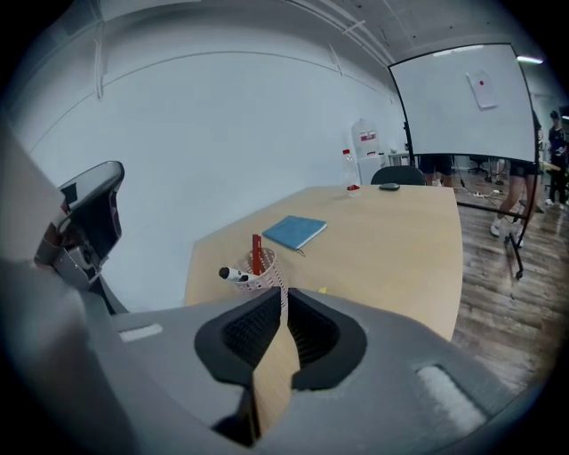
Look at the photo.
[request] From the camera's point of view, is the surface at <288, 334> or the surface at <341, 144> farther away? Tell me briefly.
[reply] My answer is the surface at <341, 144>.
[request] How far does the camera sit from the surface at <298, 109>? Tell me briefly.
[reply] 94.1 cm.
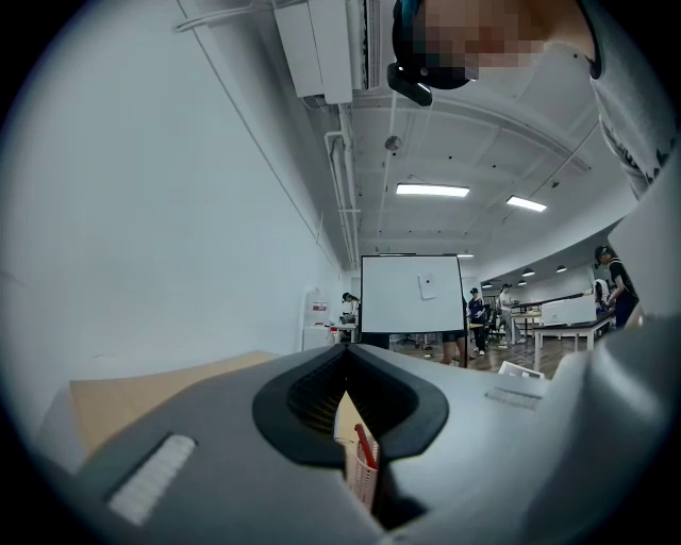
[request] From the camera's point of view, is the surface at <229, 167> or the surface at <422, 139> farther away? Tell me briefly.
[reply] My answer is the surface at <422, 139>.
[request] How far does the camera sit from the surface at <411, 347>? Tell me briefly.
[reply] 376.6 cm.
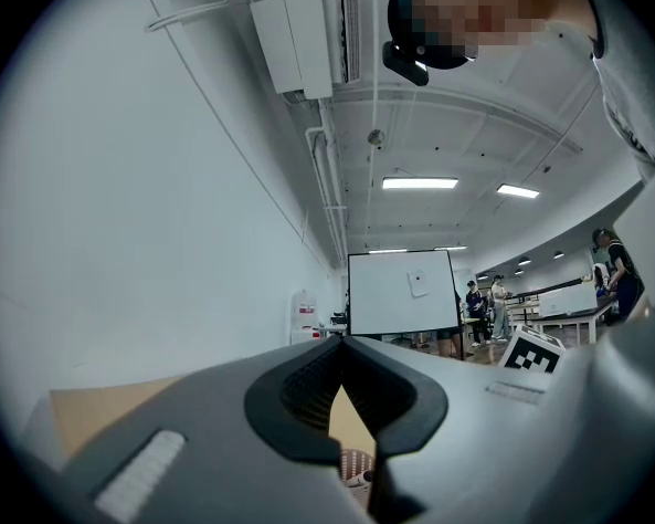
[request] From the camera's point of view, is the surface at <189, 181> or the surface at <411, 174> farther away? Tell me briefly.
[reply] My answer is the surface at <411, 174>.
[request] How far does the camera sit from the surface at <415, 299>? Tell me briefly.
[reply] 151.3 cm.
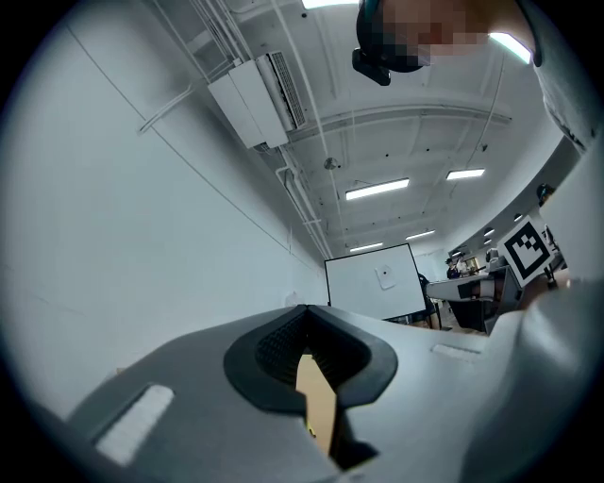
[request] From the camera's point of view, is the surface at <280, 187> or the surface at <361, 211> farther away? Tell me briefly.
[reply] My answer is the surface at <361, 211>.
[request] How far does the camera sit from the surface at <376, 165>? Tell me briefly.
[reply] 252.6 cm.
